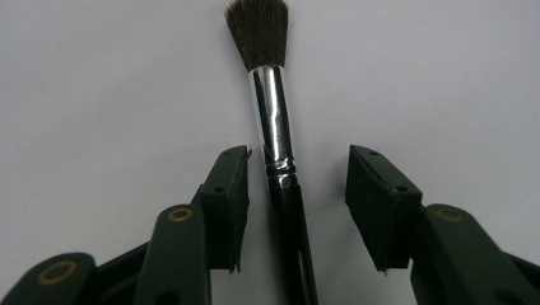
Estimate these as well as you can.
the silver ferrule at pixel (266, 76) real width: 0.012 metres.
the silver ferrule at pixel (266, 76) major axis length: 0.046 metres.
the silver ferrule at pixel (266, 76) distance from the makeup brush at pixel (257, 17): 0.024 metres.
